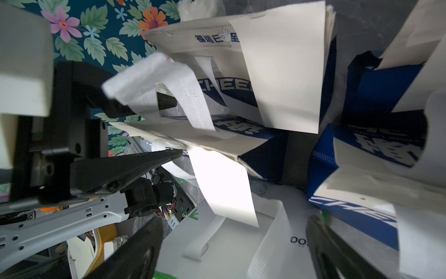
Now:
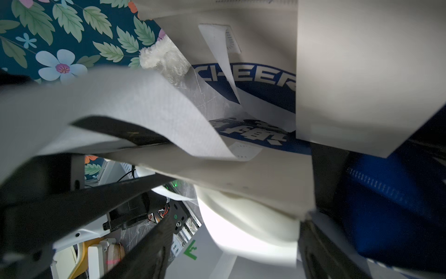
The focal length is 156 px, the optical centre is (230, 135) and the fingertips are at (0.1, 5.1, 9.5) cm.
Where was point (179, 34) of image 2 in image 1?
[184, 61]
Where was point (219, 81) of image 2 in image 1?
[211, 90]
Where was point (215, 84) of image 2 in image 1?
[209, 93]
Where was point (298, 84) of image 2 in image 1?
[253, 87]
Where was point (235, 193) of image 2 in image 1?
[210, 149]
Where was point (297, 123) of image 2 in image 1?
[261, 114]
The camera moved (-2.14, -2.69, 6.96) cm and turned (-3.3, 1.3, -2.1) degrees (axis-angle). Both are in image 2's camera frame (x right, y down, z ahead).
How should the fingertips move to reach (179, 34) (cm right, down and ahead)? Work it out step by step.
Match in image 1: (184, 61)
Lens distortion: small, but non-square pixels can throw off triangulation
Depth by eye ≈ 12.9 cm
Right of the camera ≈ -4.2 cm
Down from the camera ≈ -7.8 cm
From the fingertips = (right, down, depth) - fingertips = (-4.2, -7.8, 12.9) - (0.1, 5.1, 9.5) = (-4.3, -12.9, 3.4) cm
Would closing now pinch that exact spot? no
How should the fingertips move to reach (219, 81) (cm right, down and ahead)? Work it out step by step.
Match in image 1: (211, 90)
Lens distortion: small
Without the rotation = (211, 90) rotated by (3.3, -1.3, 2.1) degrees = (209, 79)
Parallax in x = 209 - 219 = -10 px
Pixels from centre = 209 - 230 = -21 px
Depth = (focal length · move right - pixels from centre · move ahead) / parallax = (156 · (-2.14) - (-21) · 6.96) / (-10) = (-333.84 - (-146.16)) / (-10) = -187.68 / (-10) = 18.8 cm
Right of the camera ≈ -1.3 cm
Down from the camera ≈ -6.1 cm
From the fingertips = (right, down, depth) - fingertips = (-1.3, -6.1, 18.8) - (0.1, 5.1, 9.5) = (-1.4, -11.2, 9.3) cm
Would closing now pinch that exact spot? no
